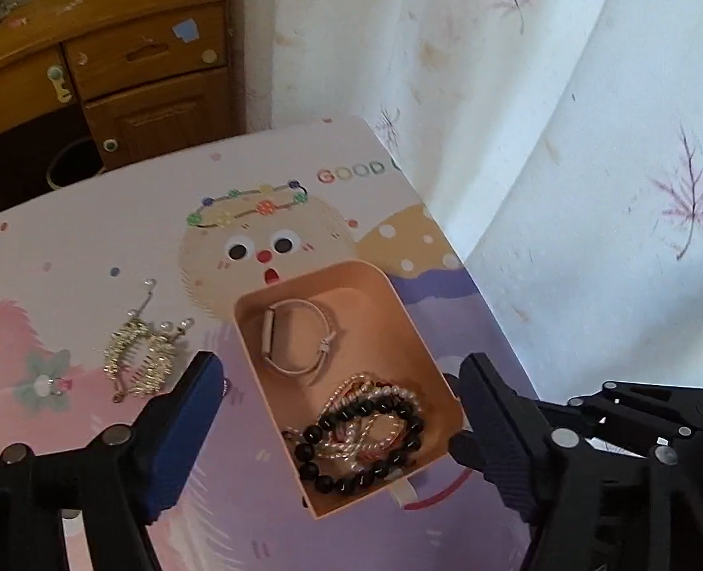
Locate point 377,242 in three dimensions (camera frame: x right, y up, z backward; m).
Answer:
(0.026, 0.044, -0.393)

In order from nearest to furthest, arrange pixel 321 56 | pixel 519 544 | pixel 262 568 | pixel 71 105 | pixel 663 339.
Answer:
pixel 663 339
pixel 262 568
pixel 519 544
pixel 321 56
pixel 71 105

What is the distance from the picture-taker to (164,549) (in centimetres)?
22.6

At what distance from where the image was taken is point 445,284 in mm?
380

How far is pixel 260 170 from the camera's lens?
0.42 metres

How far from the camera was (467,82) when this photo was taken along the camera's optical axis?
29.7 cm

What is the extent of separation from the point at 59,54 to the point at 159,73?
227 mm

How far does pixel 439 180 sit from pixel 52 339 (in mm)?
423

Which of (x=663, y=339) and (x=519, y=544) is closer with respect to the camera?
(x=663, y=339)

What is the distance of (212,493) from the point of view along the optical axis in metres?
0.26

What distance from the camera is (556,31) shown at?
0.775 ft

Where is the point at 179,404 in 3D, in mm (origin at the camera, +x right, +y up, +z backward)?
(-42, -30, -87)

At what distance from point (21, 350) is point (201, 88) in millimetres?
665

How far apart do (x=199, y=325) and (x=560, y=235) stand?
301mm

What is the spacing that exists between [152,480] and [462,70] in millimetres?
345

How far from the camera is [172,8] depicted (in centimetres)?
52.6

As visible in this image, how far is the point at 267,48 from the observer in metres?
0.47

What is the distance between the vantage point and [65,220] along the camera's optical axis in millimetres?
347

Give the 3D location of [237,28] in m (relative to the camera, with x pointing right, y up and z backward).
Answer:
(-0.223, 0.502, -0.615)

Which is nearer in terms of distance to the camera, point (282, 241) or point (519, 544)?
point (519, 544)

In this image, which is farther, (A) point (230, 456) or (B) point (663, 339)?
(A) point (230, 456)

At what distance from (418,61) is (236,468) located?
38.4cm

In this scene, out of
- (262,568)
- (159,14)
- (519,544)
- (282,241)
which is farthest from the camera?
(159,14)
